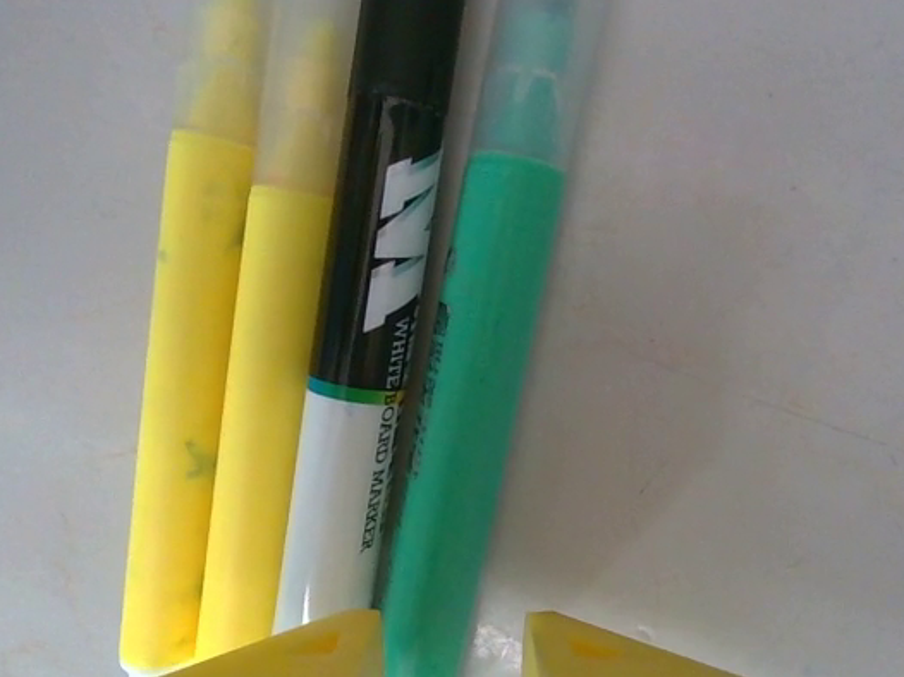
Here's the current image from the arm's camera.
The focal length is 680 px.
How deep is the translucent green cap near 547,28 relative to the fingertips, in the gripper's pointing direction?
1.5 in

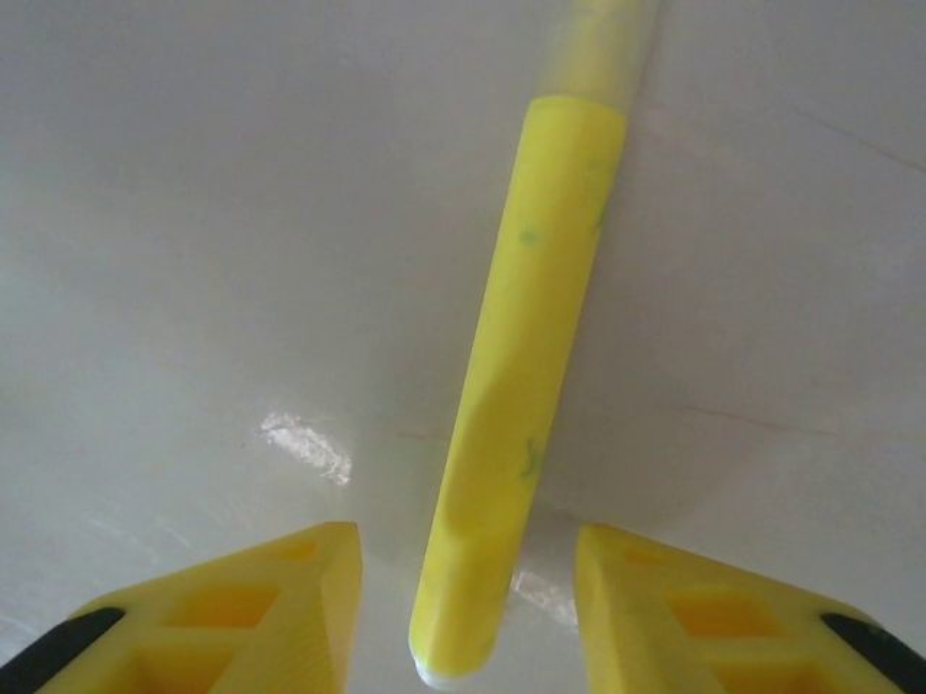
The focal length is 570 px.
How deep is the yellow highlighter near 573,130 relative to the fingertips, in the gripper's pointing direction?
0.8 in

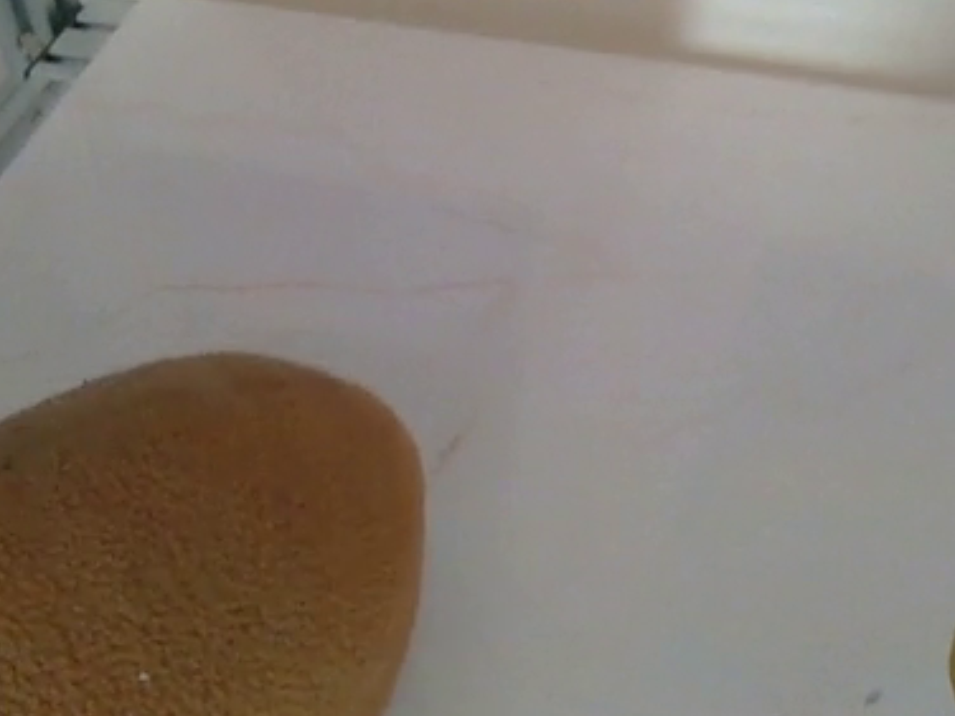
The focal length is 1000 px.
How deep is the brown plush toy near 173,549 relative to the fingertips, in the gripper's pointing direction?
2.7 in

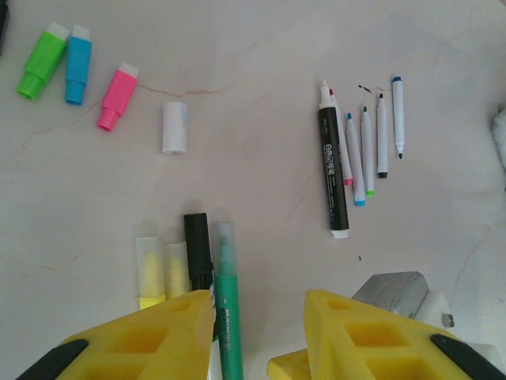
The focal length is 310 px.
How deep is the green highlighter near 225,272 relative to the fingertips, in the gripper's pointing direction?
3.7 in

